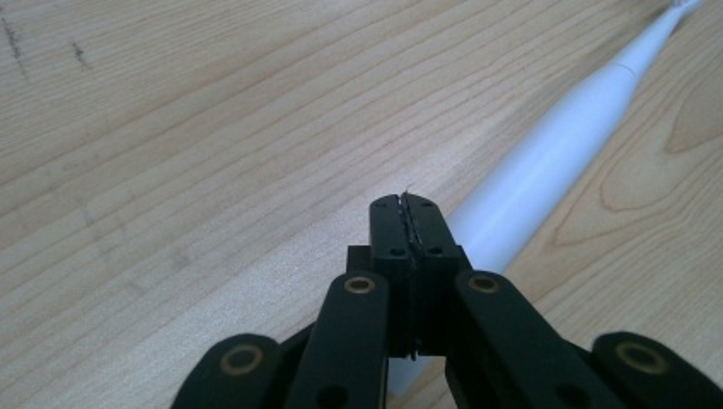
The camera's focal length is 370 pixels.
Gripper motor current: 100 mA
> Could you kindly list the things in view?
A black gripper, a long white object that looks like an electric toothbrush, and a light wood-grain surface are in view.
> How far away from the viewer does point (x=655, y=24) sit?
17.6 cm
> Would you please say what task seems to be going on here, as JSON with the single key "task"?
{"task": "possibly picking up or moving the long white object that looks like an electric toothbrush"}
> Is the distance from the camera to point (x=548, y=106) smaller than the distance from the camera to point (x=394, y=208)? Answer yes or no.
no
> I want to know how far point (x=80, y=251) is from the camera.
12.4 cm
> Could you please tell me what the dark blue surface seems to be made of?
The surface is actually light brown rather than dark blue, and it looks like wood.
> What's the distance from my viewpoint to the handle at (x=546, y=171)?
13.7 cm
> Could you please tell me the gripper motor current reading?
It is 100 mA.
